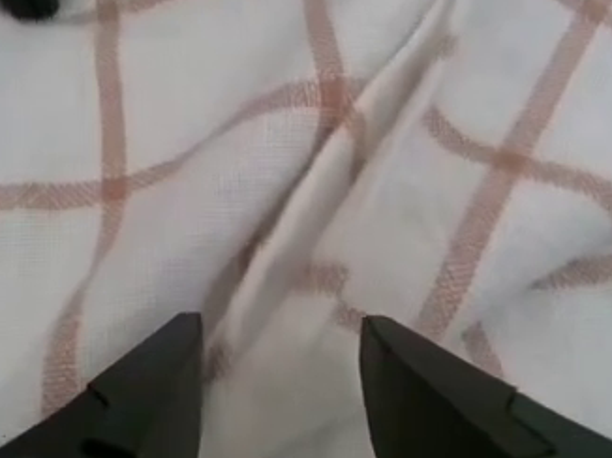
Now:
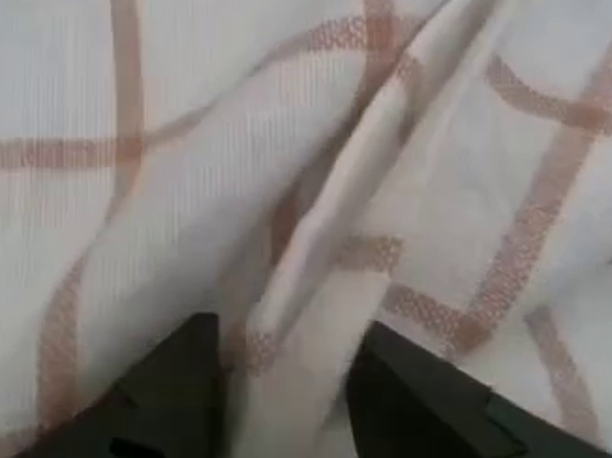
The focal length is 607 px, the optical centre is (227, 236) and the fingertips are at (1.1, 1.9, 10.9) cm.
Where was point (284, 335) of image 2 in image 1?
[246, 351]
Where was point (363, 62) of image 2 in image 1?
[317, 117]
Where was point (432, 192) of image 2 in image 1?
[379, 225]
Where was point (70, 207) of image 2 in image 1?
[63, 242]
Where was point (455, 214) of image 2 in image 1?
[398, 244]
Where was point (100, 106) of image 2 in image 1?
[87, 152]
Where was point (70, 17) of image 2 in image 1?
[58, 72]
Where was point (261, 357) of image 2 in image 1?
[225, 371]
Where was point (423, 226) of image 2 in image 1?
[370, 254]
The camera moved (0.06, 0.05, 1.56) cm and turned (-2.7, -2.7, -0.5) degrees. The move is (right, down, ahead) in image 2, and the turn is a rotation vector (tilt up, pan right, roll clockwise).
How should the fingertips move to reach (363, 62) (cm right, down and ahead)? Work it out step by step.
Match in image 1: (317, 117)
Lens distortion: small
Corrected for the turn = (317, 117) rotated by (2.7, 2.7, 0.5) degrees = (349, 87)
Disparity in y = 87 - 62 = 25 px
Pixels from centre = 87 - 236 = -149 px
Depth = (focal length * move down - pixels from centre * move ahead) / disparity = (607 * 0.05 - (-149) * 1.56) / 25 = (30.35 - (-232.44)) / 25 = 262.79 / 25 = 10.5 cm
Right of the camera = (x - centre x) * depth / focal length = (363 - 227) * 10.5 / 607 = 2.4 cm
Down from the camera = (y - centre y) * depth / focal length = (62 - 236) * 10.5 / 607 = -3.0 cm
Offset = (right, down, depth) - fingertips = (2.4, -3.0, 10.5) - (1.1, 1.9, 10.9) = (1.3, -4.9, -0.4) cm
Between the fingers? no
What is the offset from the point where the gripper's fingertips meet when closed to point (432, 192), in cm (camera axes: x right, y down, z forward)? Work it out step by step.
Match in image 1: (379, 225)
Lens distortion: small
Corrected for the turn = (379, 225) rotated by (2.7, 2.7, 0.5) degrees = (410, 197)
Disparity in x = 410 - 432 = -22 px
Pixels from centre = 410 - 227 = 183 px
Depth = (focal length * move right - pixels from centre * move ahead) / disparity = (607 * 0.06 - 183 * 1.56) / (-22) = (36.42 - 285.48) / (-22) = -249.06 / (-22) = 11.3 cm
Right of the camera = (x - centre x) * depth / focal length = (432 - 227) * 11.3 / 607 = 3.8 cm
Down from the camera = (y - centre y) * depth / focal length = (192 - 236) * 11.3 / 607 = -0.8 cm
Offset = (right, down, depth) - fingertips = (3.8, -0.8, 11.3) - (1.1, 1.9, 10.9) = (2.7, -2.7, 0.4) cm
Between the fingers? no
